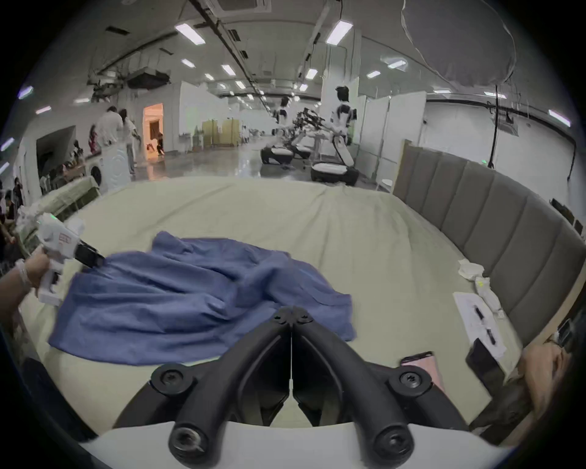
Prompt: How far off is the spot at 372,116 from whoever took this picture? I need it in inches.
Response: About 113.0 in.

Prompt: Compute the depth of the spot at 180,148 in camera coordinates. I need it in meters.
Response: About 5.302 m.

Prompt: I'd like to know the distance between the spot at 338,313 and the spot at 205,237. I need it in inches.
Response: About 13.8 in.

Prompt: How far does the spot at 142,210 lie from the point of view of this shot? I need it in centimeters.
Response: About 52.2 cm.

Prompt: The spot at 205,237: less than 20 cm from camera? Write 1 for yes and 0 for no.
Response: 0

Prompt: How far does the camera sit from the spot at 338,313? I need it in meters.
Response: About 0.262 m.

